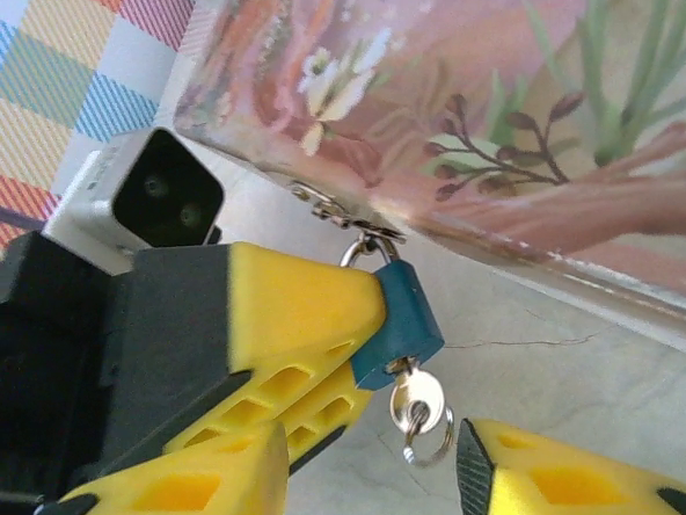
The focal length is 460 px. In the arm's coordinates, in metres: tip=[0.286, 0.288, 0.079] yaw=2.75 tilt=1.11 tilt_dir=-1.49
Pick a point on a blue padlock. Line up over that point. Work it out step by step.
Blue padlock: at (408, 333)
Going straight down, the gripper lands at: (407, 447)
Offset right in the image ~ 0.008 m
Offset up in the image ~ 0.022 m
Image right, in the arm's axes = (cos(yaw), sin(yaw)) = (cos(2.75), sin(2.75)) = (-0.924, 0.382)
Image up, in the arm's axes = (-sin(yaw), cos(yaw)) = (-0.382, -0.924)
Move = offset right * image right + offset up * image up = 0.008 * (-0.924, 0.382) + 0.022 * (-0.382, -0.924) = (-0.016, -0.017) m
Goal = tip + move = (0.286, 0.288) + (-0.016, -0.017) = (0.270, 0.271) m
Length of the move = sqrt((-0.016)**2 + (-0.017)**2) = 0.023 m
Lined up before moving (within 0.02 m)? 0.023 >= 0.02, so no
